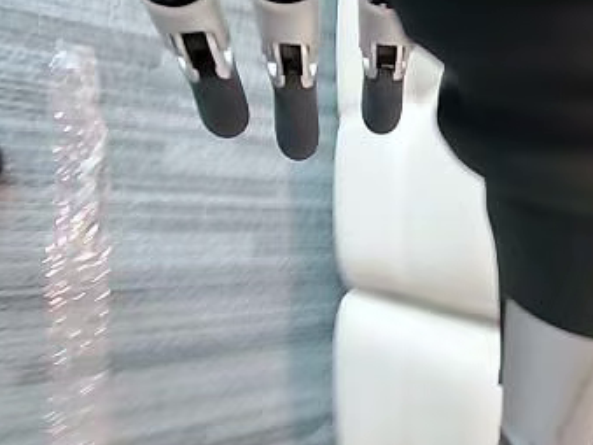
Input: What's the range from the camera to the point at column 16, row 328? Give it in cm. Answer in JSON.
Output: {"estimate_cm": 54.1}
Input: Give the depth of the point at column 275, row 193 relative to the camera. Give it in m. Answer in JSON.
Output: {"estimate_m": 0.672}
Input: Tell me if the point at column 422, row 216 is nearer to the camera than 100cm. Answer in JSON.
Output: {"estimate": true}
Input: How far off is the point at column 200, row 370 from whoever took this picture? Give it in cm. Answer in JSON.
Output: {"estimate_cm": 63.1}
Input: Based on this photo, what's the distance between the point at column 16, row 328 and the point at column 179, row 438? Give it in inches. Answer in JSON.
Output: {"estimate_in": 8.1}
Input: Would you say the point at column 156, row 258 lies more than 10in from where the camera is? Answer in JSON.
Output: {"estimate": true}
